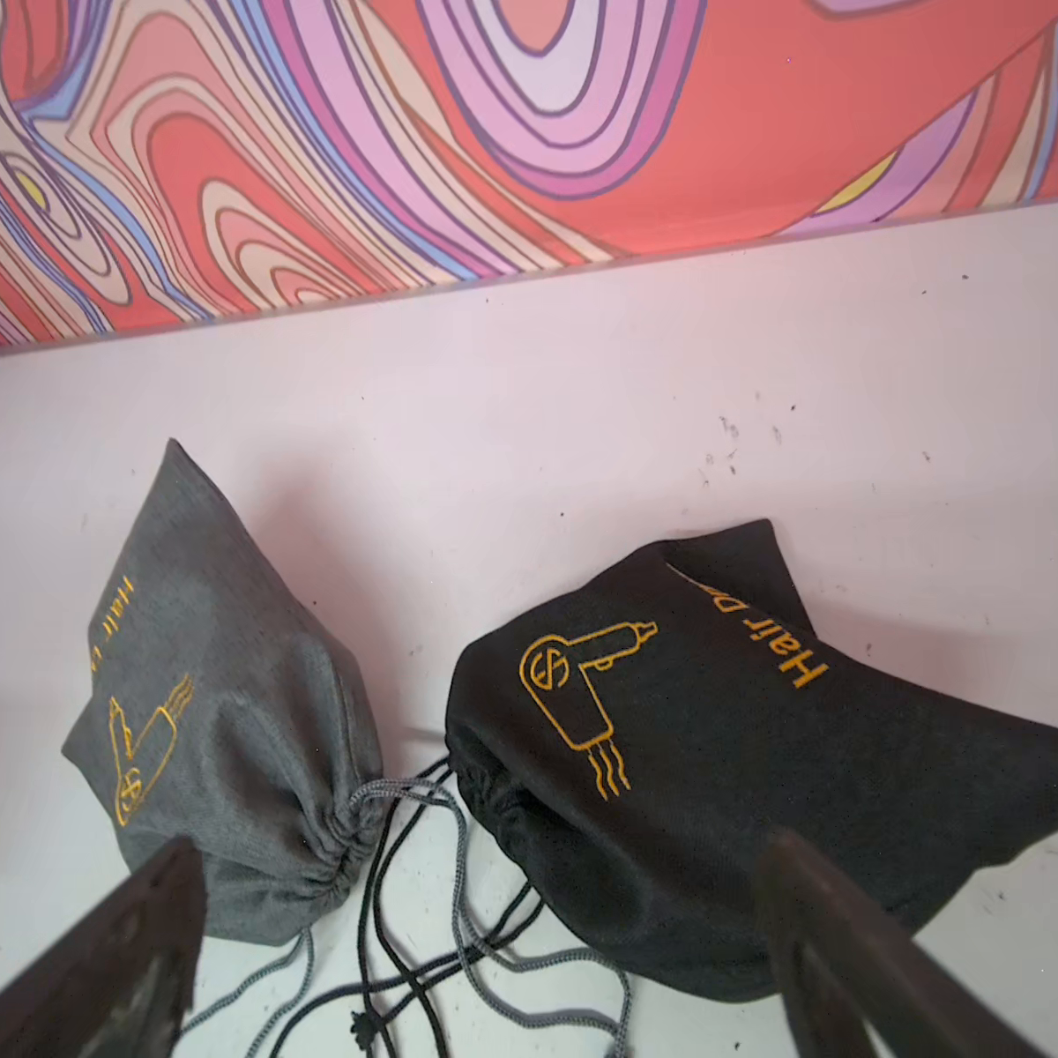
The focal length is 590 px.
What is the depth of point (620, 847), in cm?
21.4
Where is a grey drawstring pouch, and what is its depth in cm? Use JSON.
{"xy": [223, 740], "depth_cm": 26.7}
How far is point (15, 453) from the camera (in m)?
0.573
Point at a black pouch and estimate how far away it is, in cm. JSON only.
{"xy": [658, 725], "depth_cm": 23.8}
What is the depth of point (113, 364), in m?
0.604
